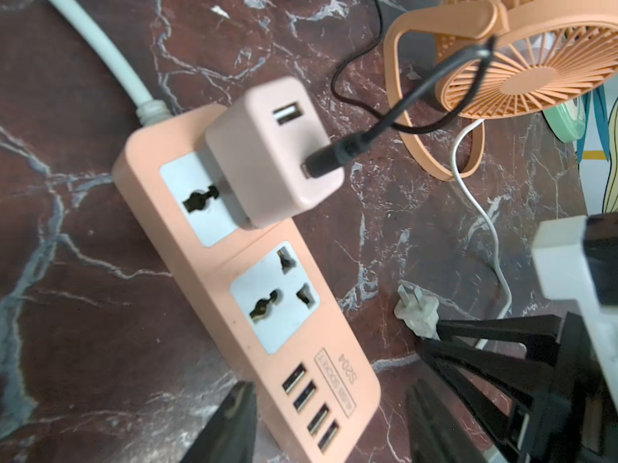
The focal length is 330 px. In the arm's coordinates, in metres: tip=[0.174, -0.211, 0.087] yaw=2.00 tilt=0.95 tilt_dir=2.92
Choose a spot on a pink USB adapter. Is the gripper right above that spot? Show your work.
Pink USB adapter: at (273, 153)
Spot straight below the gripper: (246, 365)
Gap right in the image ≈ -0.018 m, after correcting for the viewing angle (in raw pixels, the point is right of the landing spot)
Gap up in the image ≈ 0.067 m
Image right, in the arm's axes = (cos(yaw), sin(yaw)) = (cos(2.00), sin(2.00)) = (-0.416, 0.909)
Image up, in the arm's axes = (-sin(yaw), cos(yaw)) = (-0.909, -0.416)
Move = gap right · image right + gap up · image up = -0.018 · (-0.416, 0.909) + 0.067 · (-0.909, -0.416) = (-0.053, -0.044) m
Goal = tip + move = (0.174, -0.211) + (-0.053, -0.044) = (0.121, -0.255) m
Length of the move = √((-0.053)² + (-0.044)²) = 0.069 m
Lined up (within 0.02 m)? 0.069 ≥ 0.02, so no
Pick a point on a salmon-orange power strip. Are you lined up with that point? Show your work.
Salmon-orange power strip: at (268, 302)
Spot straight below the gripper: (246, 365)
Gap right in the image ≈ 0.009 m
Gap up in the image ≈ 0.023 m
Image right, in the arm's axes = (cos(yaw), sin(yaw)) = (cos(2.00), sin(2.00)) = (-0.416, 0.909)
Image up, in the arm's axes = (-sin(yaw), cos(yaw)) = (-0.909, -0.416)
Move = gap right · image right + gap up · image up = 0.009 · (-0.416, 0.909) + 0.023 · (-0.909, -0.416) = (-0.025, -0.001) m
Goal = tip + move = (0.174, -0.211) + (-0.025, -0.001) = (0.149, -0.212) m
Length of the move = √((-0.025)² + (-0.001)²) = 0.025 m
Lined up (within 0.02 m)? 0.025 ≥ 0.02, so no
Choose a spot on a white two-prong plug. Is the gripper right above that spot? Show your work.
White two-prong plug: at (417, 312)
Spot straight below the gripper: (246, 365)
Gap right in the image ≈ 0.144 m
Gap up in the image ≈ 0.013 m
Image right, in the arm's axes = (cos(yaw), sin(yaw)) = (cos(2.00), sin(2.00)) = (-0.416, 0.909)
Image up, in the arm's axes = (-sin(yaw), cos(yaw)) = (-0.909, -0.416)
Move = gap right · image right + gap up · image up = 0.144 · (-0.416, 0.909) + 0.013 · (-0.909, -0.416) = (-0.072, 0.125) m
Goal = tip + move = (0.174, -0.211) + (-0.072, 0.125) = (0.102, -0.086) m
Length of the move = √((-0.072)² + 0.125²) = 0.144 m
Lined up (within 0.02 m)? 0.144 ≥ 0.02, so no
